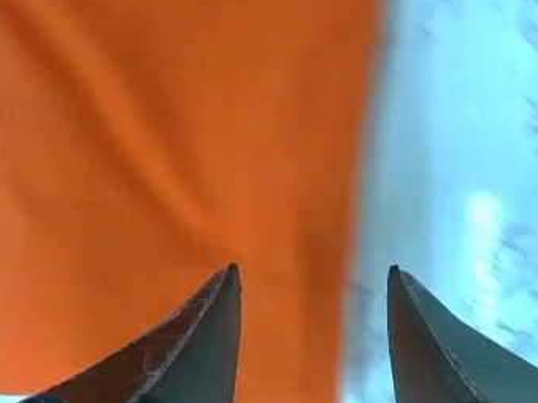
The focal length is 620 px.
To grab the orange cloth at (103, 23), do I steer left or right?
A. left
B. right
A. left
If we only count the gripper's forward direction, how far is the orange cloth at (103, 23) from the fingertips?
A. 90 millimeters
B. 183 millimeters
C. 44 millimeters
A. 90 millimeters
